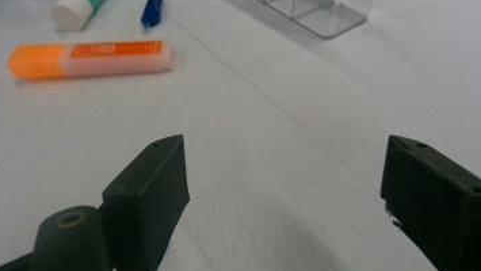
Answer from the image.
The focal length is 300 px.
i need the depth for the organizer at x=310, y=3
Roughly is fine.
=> It's roughly 10 in from the lens.
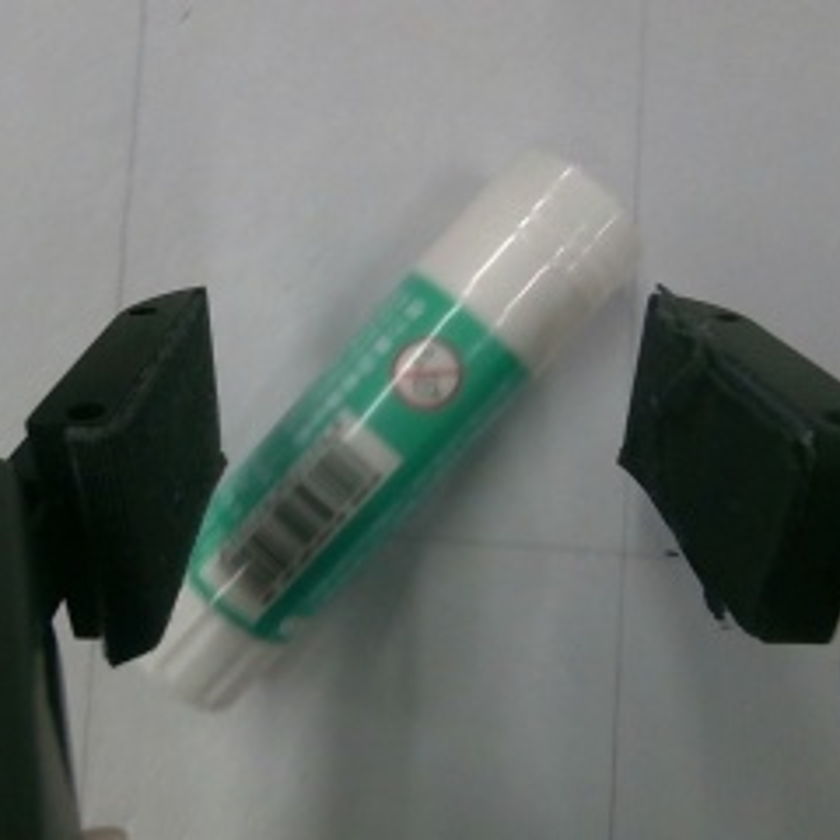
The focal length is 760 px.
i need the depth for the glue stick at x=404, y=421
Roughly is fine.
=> It's roughly 4 in from the lens.
